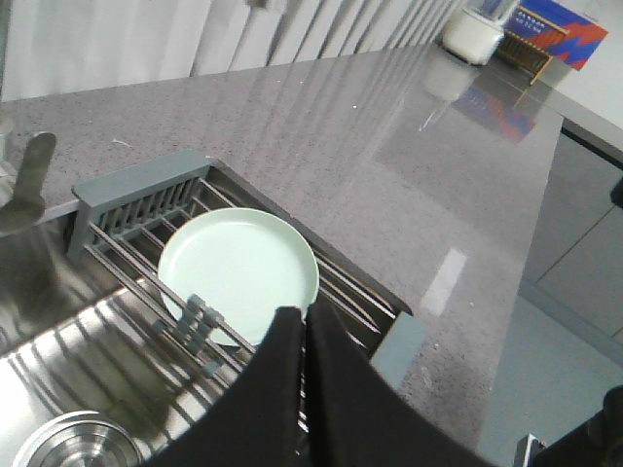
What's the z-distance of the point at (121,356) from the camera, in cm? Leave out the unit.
56
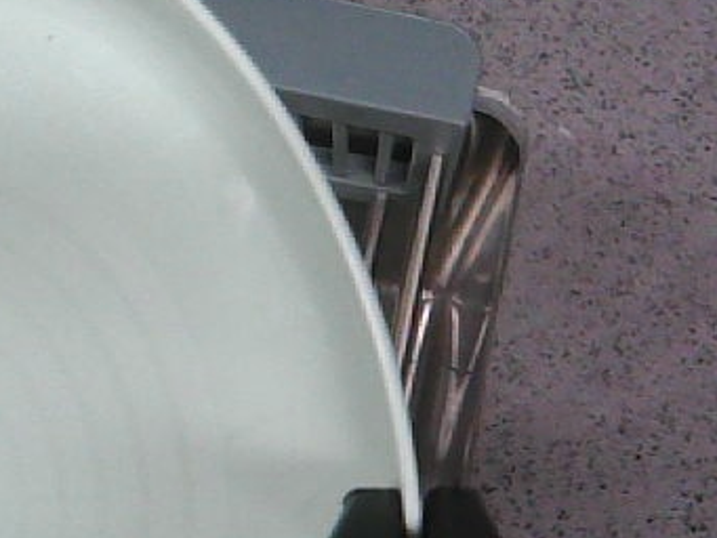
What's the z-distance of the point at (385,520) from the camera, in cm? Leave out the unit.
11
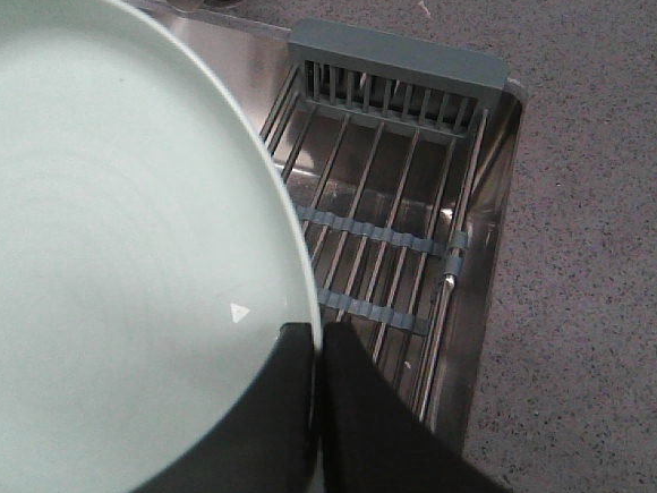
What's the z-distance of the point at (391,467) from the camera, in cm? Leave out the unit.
7
